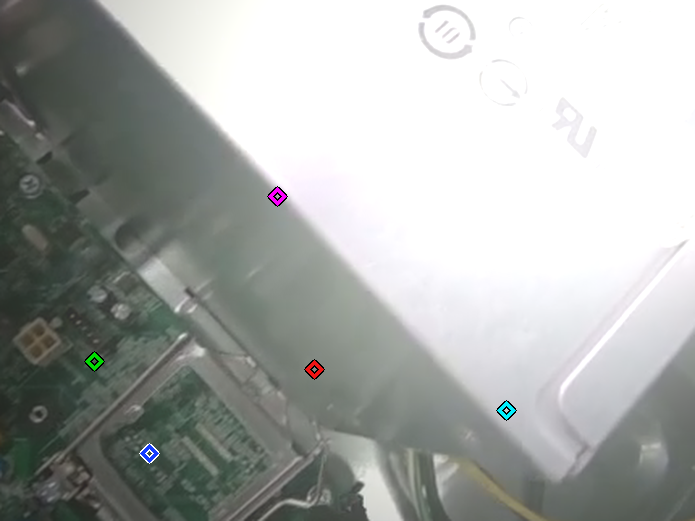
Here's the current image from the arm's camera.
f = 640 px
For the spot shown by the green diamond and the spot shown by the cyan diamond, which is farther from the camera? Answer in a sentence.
The more distant is the spot shown by the green diamond.

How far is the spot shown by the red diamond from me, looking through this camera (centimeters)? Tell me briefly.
Depth: 13.0 cm.

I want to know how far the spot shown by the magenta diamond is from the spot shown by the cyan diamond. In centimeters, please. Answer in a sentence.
The distance is about 3.1 cm.

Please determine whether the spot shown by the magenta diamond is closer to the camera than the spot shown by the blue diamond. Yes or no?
Yes

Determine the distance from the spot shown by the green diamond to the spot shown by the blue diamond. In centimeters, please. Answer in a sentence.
They're about 3.3 cm apart.

